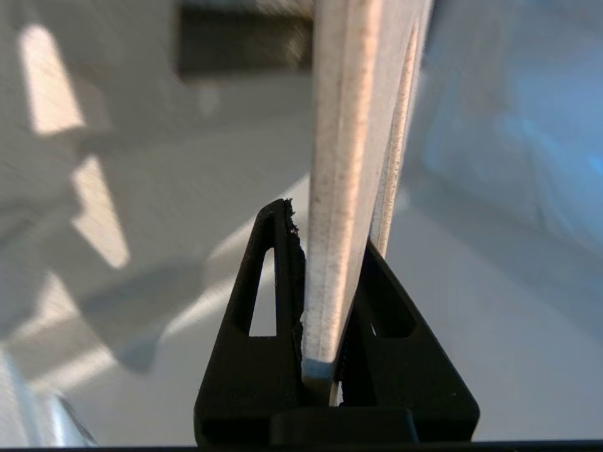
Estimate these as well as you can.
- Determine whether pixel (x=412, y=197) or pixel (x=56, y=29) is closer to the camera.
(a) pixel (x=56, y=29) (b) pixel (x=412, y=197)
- a
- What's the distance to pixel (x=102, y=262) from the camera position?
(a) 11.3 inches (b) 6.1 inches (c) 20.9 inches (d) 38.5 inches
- a
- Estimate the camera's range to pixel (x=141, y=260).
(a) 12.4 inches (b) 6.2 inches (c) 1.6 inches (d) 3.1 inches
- a
